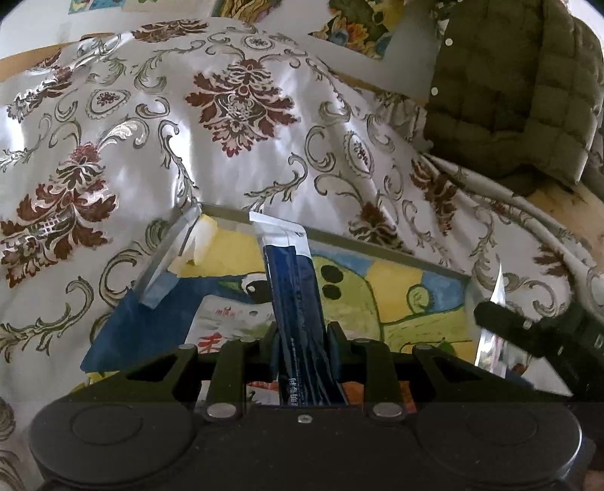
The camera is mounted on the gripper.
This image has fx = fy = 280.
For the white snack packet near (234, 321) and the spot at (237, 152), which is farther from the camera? The more distant is the spot at (237, 152).
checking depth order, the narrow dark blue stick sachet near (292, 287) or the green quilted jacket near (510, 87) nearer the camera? The narrow dark blue stick sachet is in front.
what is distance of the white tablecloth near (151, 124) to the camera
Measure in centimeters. It's about 28.5 cm away.
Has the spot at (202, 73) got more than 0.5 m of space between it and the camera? no
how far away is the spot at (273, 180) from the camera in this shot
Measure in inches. Depth: 13.2 in.
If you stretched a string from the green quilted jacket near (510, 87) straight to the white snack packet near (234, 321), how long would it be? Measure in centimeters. approx 62.4 cm
